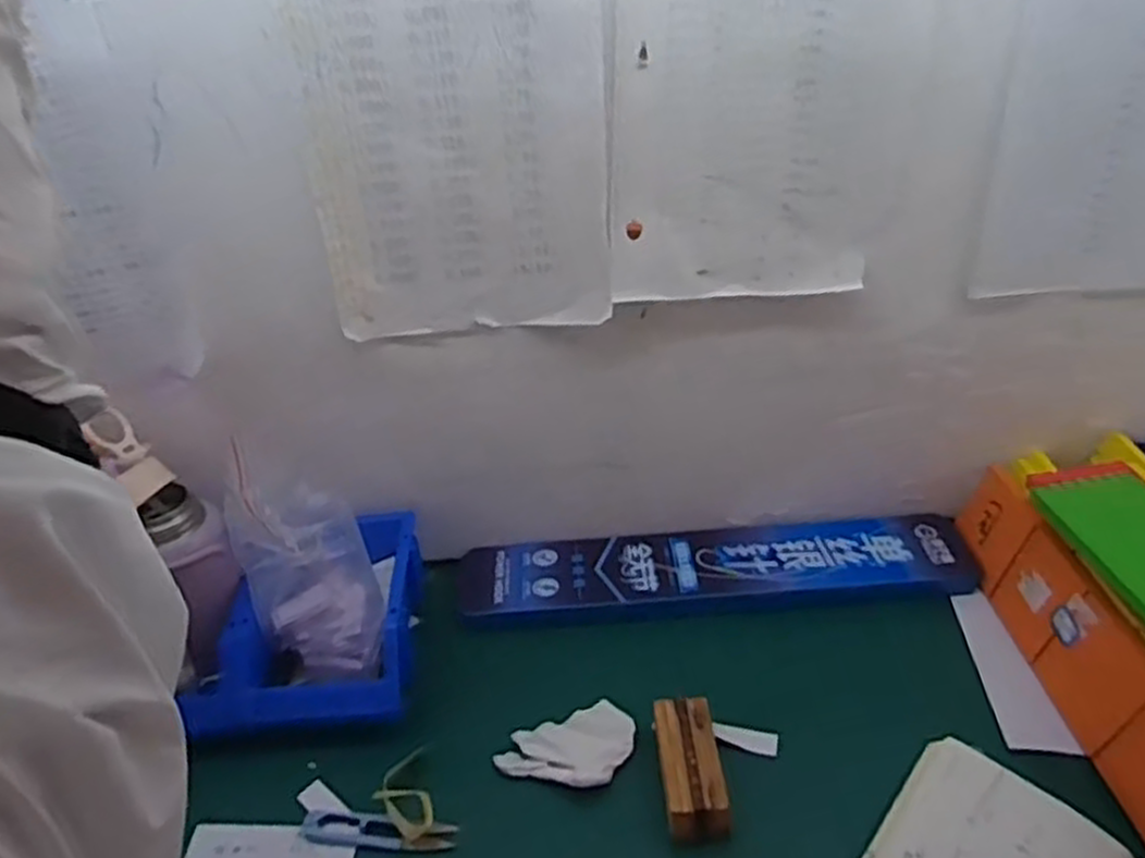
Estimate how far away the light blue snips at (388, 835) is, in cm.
57.7
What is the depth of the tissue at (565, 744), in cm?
61.3
